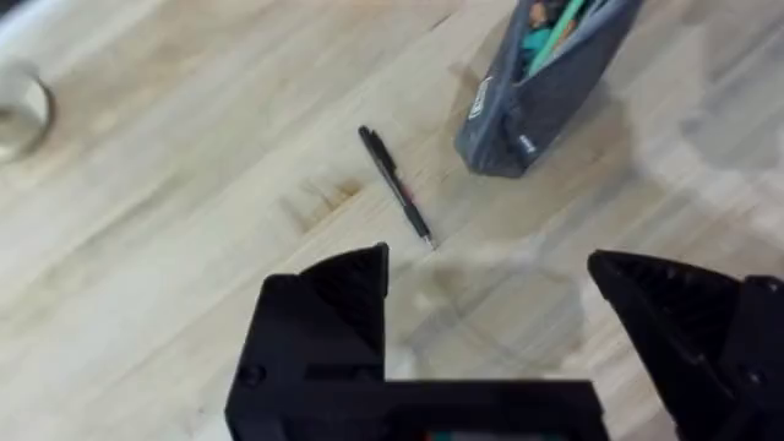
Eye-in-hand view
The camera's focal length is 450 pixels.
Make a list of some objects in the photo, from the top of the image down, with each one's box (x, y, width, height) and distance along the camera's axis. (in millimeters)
dark gray pencil case: [456, 0, 187, 178]; 359 mm
black pen: [359, 126, 77, 124]; 441 mm

